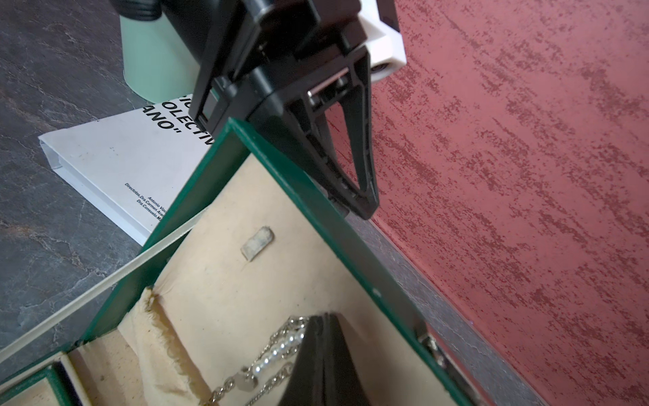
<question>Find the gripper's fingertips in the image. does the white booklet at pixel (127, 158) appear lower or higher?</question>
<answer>Higher.</answer>
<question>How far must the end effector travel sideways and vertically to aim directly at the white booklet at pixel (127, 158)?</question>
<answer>0.190 m left and 0.022 m up.</answer>
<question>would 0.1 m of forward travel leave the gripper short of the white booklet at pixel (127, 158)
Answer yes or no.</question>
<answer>Yes.</answer>
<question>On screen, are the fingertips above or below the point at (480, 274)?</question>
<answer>Below.</answer>
